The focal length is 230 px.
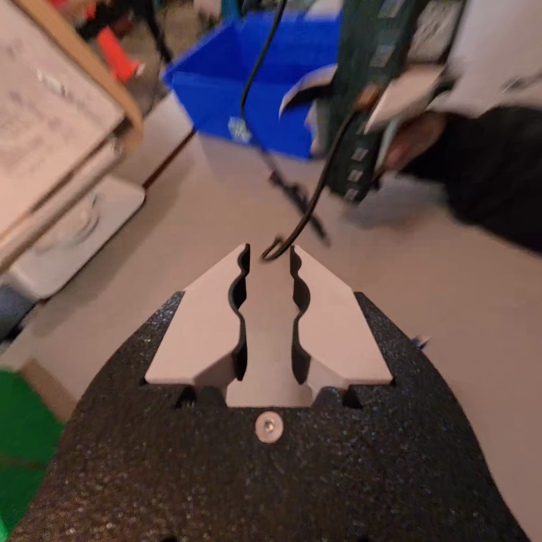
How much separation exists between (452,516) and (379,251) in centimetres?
27.0

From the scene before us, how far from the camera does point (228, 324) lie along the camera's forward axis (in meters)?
0.080

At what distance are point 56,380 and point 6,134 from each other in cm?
28.3

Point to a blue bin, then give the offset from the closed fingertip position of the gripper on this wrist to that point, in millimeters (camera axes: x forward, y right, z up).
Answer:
[217, 102], offset (213, -85, 257)

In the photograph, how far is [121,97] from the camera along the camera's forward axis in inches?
12.31

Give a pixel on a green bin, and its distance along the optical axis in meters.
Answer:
(20,434), 0.204 meters

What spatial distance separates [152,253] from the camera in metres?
0.346

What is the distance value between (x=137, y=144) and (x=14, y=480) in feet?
1.235

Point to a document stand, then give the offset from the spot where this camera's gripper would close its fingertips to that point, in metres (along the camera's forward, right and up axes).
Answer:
(85, 228), offset (0.234, -0.316, 0.057)

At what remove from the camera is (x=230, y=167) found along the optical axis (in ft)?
1.328

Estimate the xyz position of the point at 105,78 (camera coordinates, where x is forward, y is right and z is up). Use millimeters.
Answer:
(299, -218, 254)

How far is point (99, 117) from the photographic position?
0.970ft

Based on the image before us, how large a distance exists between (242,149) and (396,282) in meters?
0.349

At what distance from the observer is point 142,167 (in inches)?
17.91

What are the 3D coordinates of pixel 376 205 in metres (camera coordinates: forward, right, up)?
(0.312, 0.144, 0.090)

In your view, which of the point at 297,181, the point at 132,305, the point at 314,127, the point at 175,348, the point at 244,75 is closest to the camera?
the point at 175,348

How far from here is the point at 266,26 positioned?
1.386 ft

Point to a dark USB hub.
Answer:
[360,123]

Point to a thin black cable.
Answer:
[308,211]

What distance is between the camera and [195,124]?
0.450 metres

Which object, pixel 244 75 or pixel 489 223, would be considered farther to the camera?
pixel 244 75

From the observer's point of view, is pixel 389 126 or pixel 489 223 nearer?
pixel 389 126
